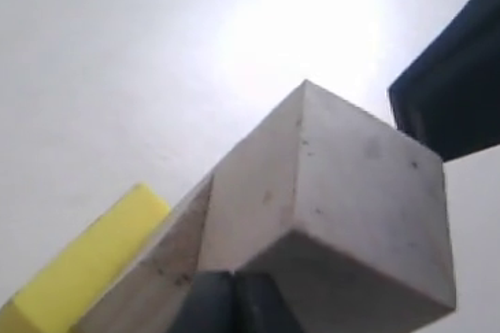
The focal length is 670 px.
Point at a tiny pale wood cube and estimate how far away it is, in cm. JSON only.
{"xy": [330, 203], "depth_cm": 11.8}
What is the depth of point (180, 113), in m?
0.447
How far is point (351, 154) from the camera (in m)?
0.129
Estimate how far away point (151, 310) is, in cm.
15.5
